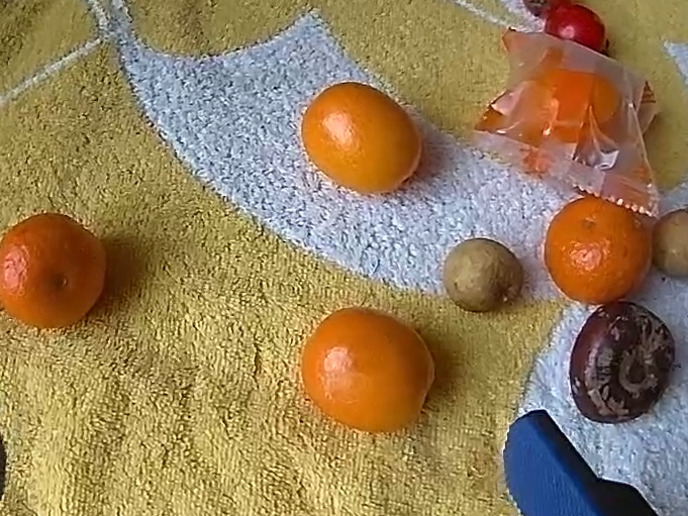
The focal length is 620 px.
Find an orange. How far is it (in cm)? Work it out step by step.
Location: (366, 370)
Edges: (304, 343), (427, 396)
Size in pixels = √((427 − 304)² + (396 − 343)²) = 134 px
Real size ≈ 4.1 cm
Distance = focal length × real size / size in pixels = 620 × 4.1 / 134 = 19.0 cm
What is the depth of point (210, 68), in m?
0.26
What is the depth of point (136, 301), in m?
0.22
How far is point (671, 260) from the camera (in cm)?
19.9
